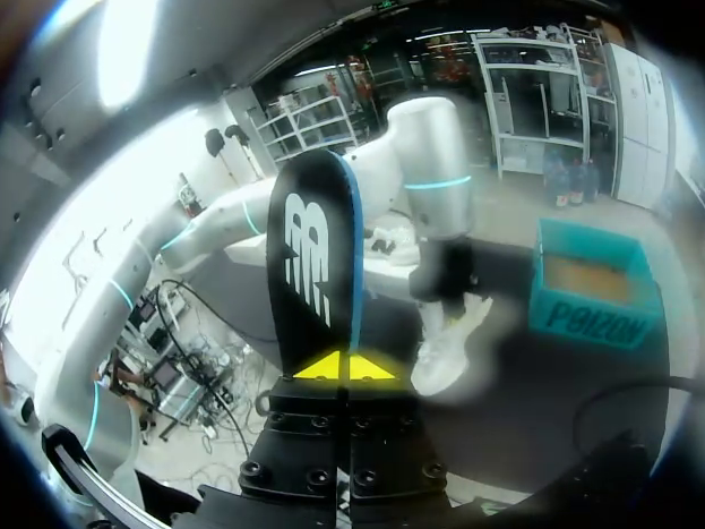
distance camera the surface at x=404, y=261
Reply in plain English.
The surface at x=404, y=261 sits 0.80 m from the camera.
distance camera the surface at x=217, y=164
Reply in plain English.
The surface at x=217, y=164 sits 3.71 m from the camera.
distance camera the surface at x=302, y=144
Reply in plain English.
The surface at x=302, y=144 sits 3.83 m from the camera.
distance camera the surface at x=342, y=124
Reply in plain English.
The surface at x=342, y=124 sits 3.56 m from the camera.
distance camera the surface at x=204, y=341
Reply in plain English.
The surface at x=204, y=341 sits 1.90 m from the camera.
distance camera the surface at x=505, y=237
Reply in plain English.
The surface at x=505, y=237 sits 1.76 m from the camera.
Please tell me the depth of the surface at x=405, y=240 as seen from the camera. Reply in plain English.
The camera depth at the surface at x=405, y=240 is 0.80 m.
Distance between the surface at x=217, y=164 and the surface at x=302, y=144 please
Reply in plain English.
The distance from the surface at x=217, y=164 to the surface at x=302, y=144 is 1.67 m.
